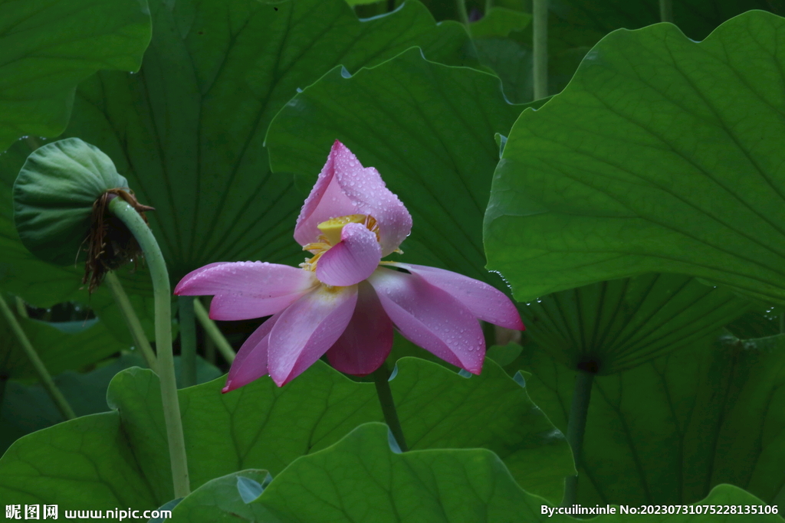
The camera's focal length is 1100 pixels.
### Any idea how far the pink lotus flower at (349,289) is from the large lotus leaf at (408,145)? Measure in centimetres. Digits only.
29

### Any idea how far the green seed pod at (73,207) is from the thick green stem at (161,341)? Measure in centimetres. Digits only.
12

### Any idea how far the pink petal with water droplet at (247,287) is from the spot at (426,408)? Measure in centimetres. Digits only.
24

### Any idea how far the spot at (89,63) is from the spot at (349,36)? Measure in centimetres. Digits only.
24

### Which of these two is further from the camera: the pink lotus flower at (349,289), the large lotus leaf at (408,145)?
large lotus leaf

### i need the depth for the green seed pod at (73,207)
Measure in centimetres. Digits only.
73

